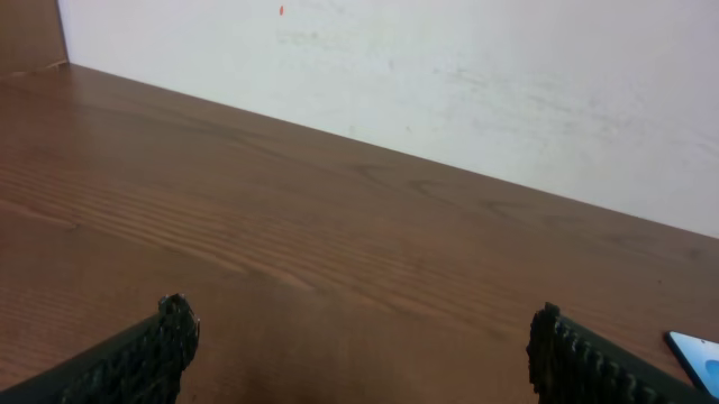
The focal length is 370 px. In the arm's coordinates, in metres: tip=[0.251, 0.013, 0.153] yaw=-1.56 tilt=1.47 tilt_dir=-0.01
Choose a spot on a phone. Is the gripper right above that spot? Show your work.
Phone: at (694, 351)
Where the gripper would land: below the picture
Offset right in the picture ≈ 0.376 m
Offset up in the picture ≈ 0.165 m
Picture right, in the arm's axes = (cos(yaw), sin(yaw)) = (cos(-1.56), sin(-1.56)) = (0.011, -1.000)
Picture up, in the arm's axes = (-sin(yaw), cos(yaw)) = (1.000, 0.011)
Move = offset right * picture right + offset up * picture up = 0.376 * (0.011, -1.000) + 0.165 * (1.000, 0.011) = (0.169, -0.374) m
New position = tip + move = (0.251, 0.013) + (0.169, -0.374) = (0.420, -0.361) m
Length of the move = sqrt(0.169^2 + (-0.374)^2) = 0.410 m
Lined up (within 0.02 m)? 0.410 >= 0.02, so no
